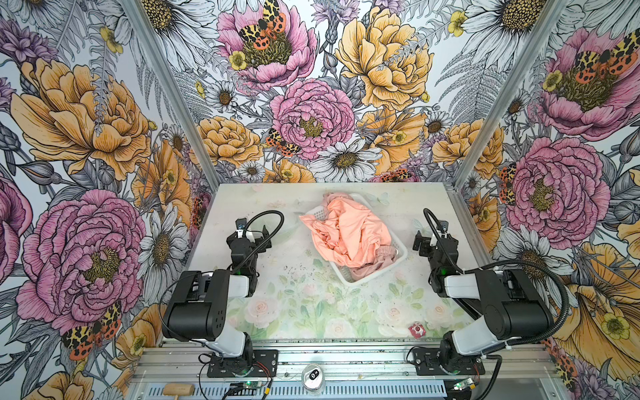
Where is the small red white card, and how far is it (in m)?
(417, 330), 0.764 m
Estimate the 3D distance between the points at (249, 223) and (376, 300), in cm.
50.2
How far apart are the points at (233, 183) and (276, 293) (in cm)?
64.2
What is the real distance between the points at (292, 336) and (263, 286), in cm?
20.8
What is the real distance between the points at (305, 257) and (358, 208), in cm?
28.3
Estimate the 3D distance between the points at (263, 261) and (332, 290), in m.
0.287
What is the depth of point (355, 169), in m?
1.216
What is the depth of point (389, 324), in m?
0.829
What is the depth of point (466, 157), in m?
1.156
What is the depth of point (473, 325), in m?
0.587
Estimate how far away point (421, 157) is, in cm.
116.7
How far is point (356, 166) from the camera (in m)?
1.201
